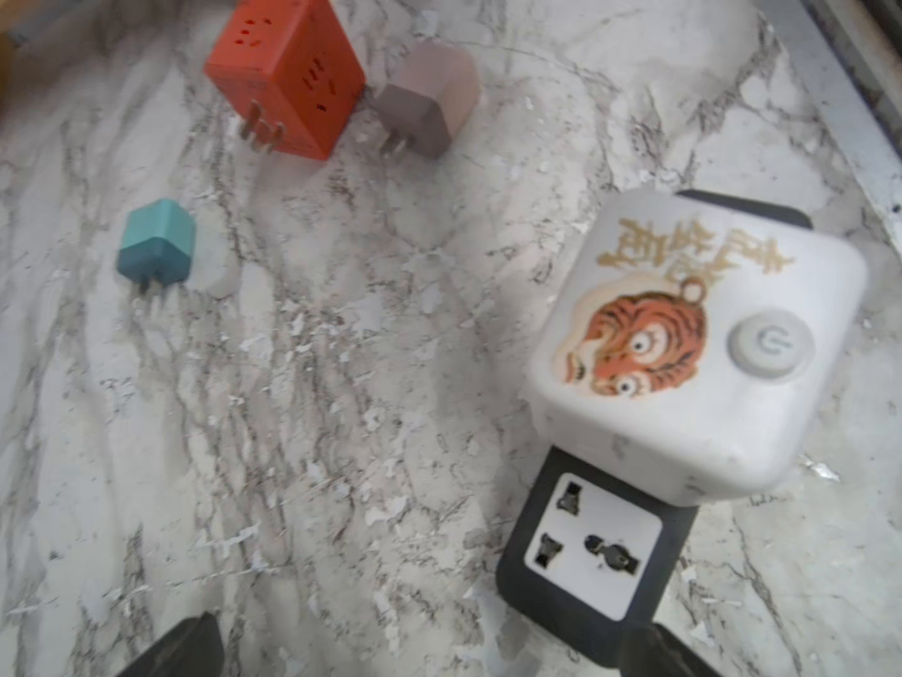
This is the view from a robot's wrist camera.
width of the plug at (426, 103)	4 cm
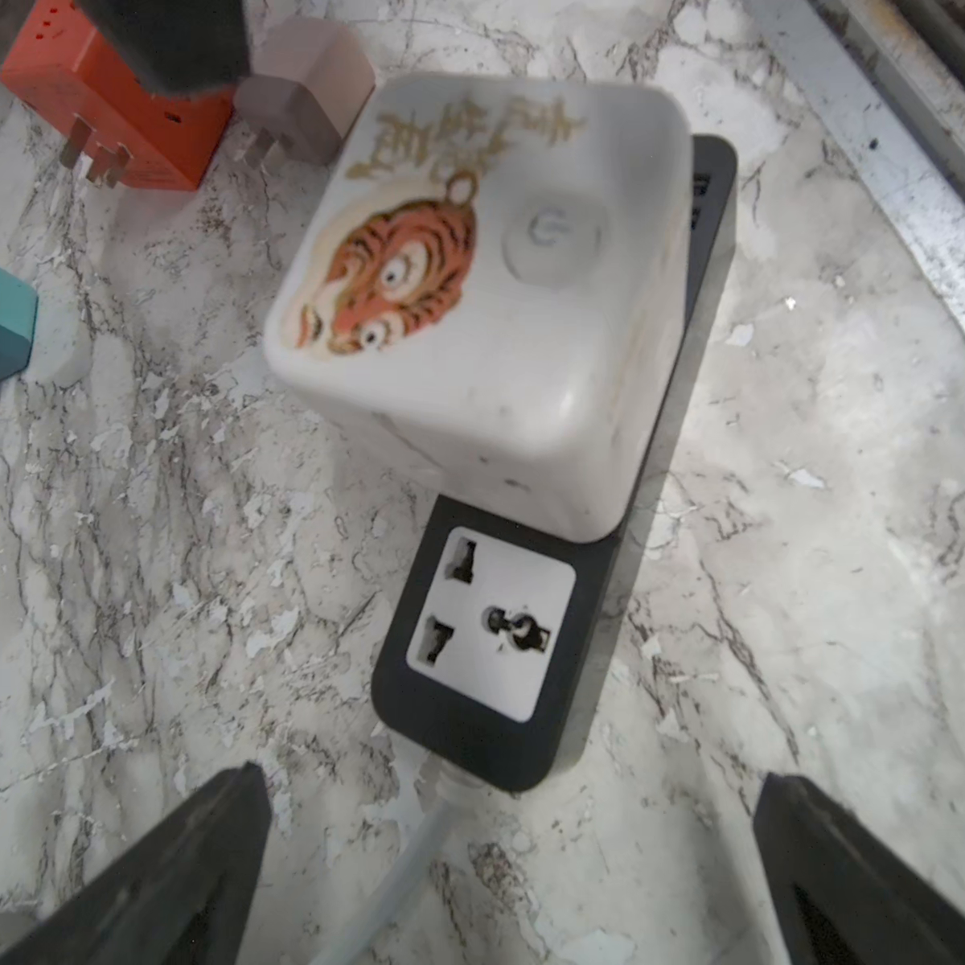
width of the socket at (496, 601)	3 cm
